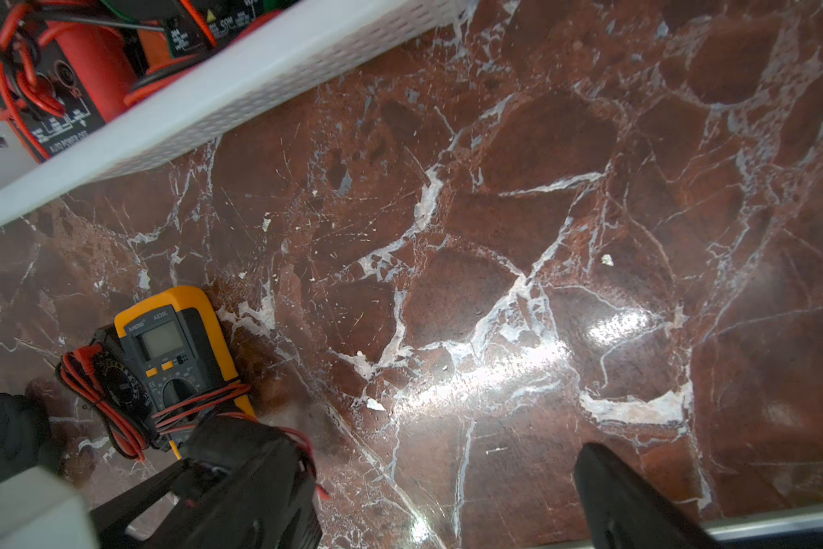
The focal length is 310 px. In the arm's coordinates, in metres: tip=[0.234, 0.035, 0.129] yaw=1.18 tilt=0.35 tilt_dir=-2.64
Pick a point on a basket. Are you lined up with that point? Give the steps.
Basket: pixel (240, 91)
Where the gripper would land: (483, 310)
Offset right in the image ~ -0.076 m
Offset up in the image ~ 0.104 m
Image right, in the arm's axes = (cos(yaw), sin(yaw)) = (cos(1.18), sin(1.18)) = (0.381, 0.925)
Image up, in the arm's axes = (-sin(yaw), cos(yaw)) = (-0.925, 0.381)
Move = offset right * image right + offset up * image up = -0.076 * (0.381, 0.925) + 0.104 * (-0.925, 0.381) = (-0.125, -0.031) m
New position = tip + move = (0.234, 0.035) + (-0.125, -0.031) = (0.109, 0.004) m
Distance to move = sqrt((-0.125)**2 + (-0.031)**2) = 0.129 m
Lined up (within 0.02 m)? 0.129 >= 0.02, so no
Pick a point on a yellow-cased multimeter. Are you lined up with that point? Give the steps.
Yellow-cased multimeter: pixel (176, 345)
Where the gripper would land: (483, 310)
Offset right in the image ~ -0.246 m
Offset up in the image ~ -0.042 m
Image right, in the arm's axes = (cos(yaw), sin(yaw)) = (cos(1.18), sin(1.18)) = (0.381, 0.925)
Image up, in the arm's axes = (-sin(yaw), cos(yaw)) = (-0.925, 0.381)
Move = offset right * image right + offset up * image up = -0.246 * (0.381, 0.925) + (-0.042) * (-0.925, 0.381) = (-0.055, -0.244) m
New position = tip + move = (0.234, 0.035) + (-0.055, -0.244) = (0.179, -0.209) m
Distance to move = sqrt((-0.055)**2 + (-0.244)**2) = 0.250 m
Lined up (within 0.02 m)? 0.250 >= 0.02, so no
